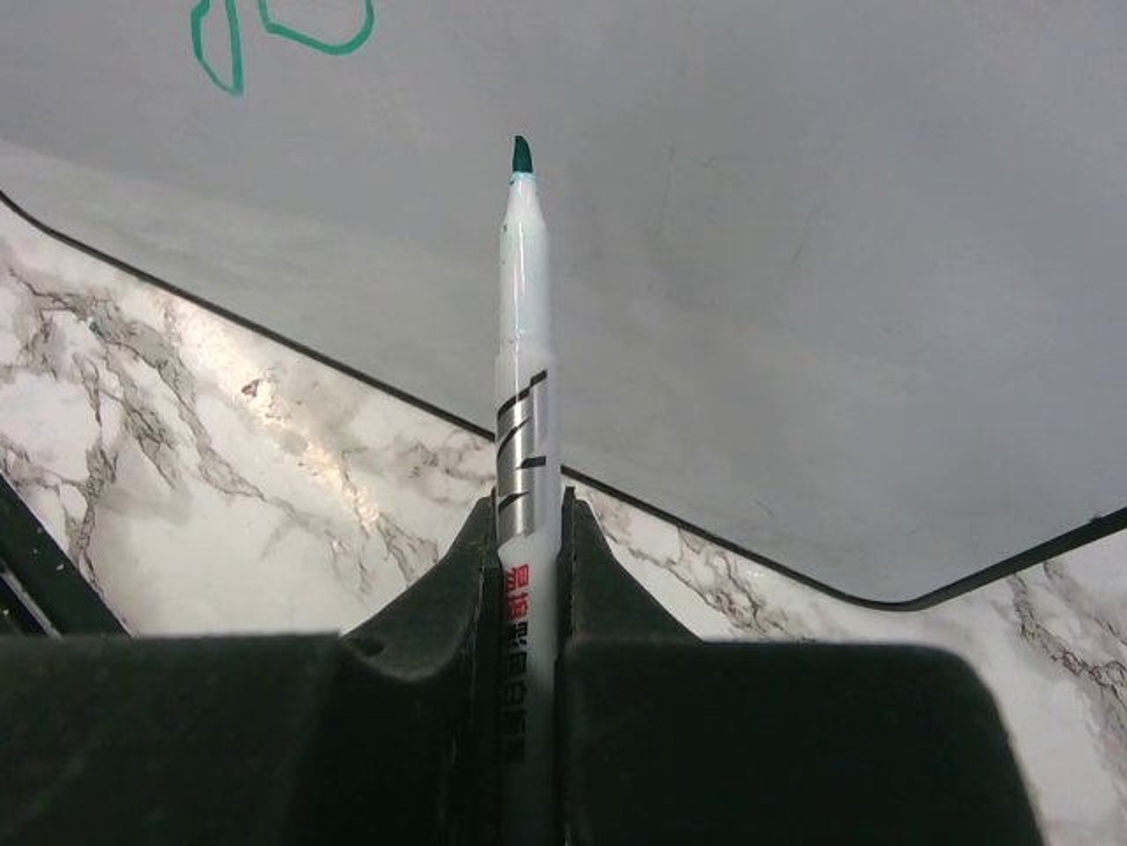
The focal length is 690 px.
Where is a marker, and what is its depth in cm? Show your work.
Position in the image: (525, 362)
Opposite edges: (497, 490), (560, 490)
Size in the image = 560 - 497 = 63 px
True size: about 1.1 cm
Depth = focal length * true size / size in the image = 690 * 1.1 / 63 = 12.0 cm
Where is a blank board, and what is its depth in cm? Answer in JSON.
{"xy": [839, 215], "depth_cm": 29.1}
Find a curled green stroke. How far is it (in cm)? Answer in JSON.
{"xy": [236, 83], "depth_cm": 31.0}
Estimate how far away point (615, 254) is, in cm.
29.5
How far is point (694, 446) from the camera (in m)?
0.287
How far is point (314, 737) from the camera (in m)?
0.039
